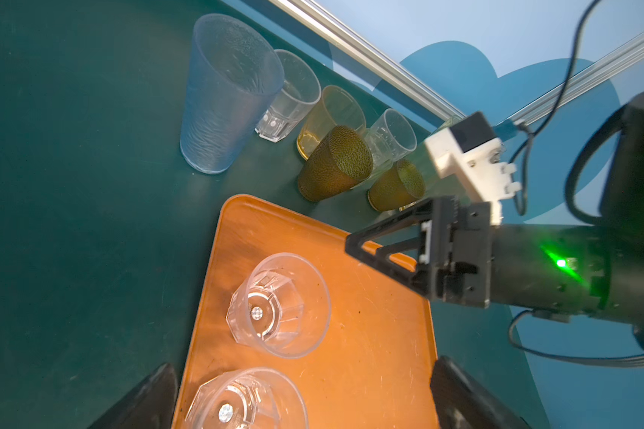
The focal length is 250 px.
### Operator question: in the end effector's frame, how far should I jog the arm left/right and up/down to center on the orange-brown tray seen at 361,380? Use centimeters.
8 centimeters right and 23 centimeters down

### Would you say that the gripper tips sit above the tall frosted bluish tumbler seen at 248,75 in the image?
no

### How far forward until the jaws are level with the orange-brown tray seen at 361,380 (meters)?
0.15 meters

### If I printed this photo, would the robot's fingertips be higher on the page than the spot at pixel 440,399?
yes

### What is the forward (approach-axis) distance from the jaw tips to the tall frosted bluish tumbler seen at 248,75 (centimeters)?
25 centimeters

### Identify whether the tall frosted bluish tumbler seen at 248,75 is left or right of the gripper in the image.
left

